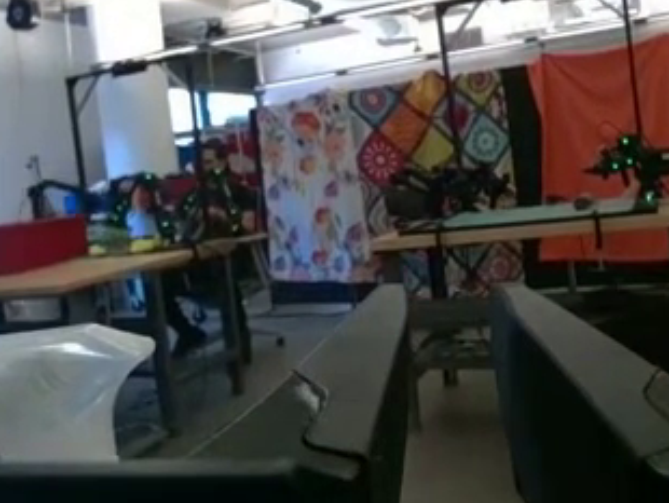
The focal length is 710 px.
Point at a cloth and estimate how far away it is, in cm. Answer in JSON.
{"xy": [313, 204], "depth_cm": 526.1}
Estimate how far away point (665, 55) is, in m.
4.48
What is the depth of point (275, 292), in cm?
539.2
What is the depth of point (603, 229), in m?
2.48
